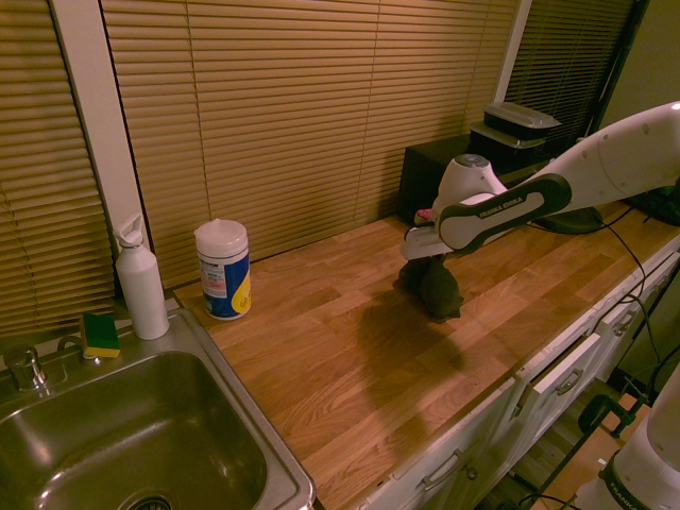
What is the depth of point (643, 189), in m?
0.597
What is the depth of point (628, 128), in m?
0.574
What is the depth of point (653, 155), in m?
0.550
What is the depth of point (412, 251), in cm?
95.3
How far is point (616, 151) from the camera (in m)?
0.582
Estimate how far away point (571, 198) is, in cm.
63.4
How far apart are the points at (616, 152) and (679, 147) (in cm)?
6.8
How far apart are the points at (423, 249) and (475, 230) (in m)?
0.221
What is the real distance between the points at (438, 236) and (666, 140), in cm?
46.6
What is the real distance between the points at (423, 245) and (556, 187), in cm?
36.0
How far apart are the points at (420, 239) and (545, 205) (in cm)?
31.7
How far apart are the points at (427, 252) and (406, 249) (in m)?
0.058
